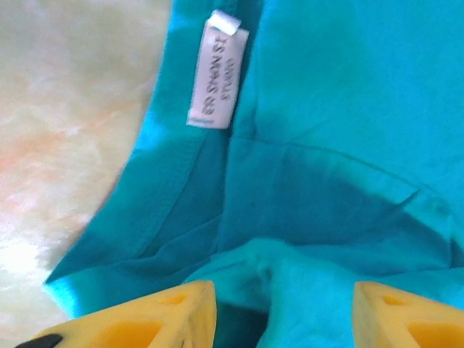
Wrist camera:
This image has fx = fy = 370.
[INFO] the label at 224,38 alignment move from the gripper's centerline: Left: 0.9 inches, then up: 1.8 inches
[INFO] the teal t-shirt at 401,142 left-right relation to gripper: Right
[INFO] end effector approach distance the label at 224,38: 3.0 inches
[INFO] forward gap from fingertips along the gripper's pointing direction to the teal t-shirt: 4.2 inches
